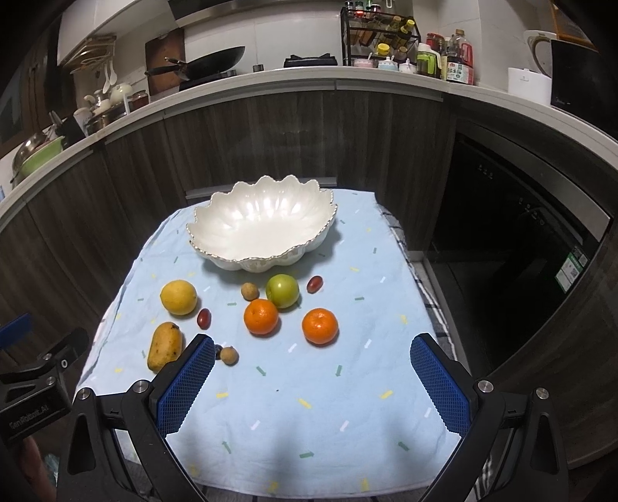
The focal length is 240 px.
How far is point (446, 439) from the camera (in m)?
0.178
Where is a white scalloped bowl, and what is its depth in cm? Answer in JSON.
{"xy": [262, 225], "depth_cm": 48.3}
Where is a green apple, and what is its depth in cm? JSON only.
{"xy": [282, 288], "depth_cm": 31.5}
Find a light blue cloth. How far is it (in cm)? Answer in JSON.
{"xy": [294, 431], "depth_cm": 21.0}
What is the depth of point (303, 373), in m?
0.264
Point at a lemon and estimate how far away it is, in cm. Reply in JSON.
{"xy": [179, 295], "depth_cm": 30.6}
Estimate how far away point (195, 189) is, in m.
0.794
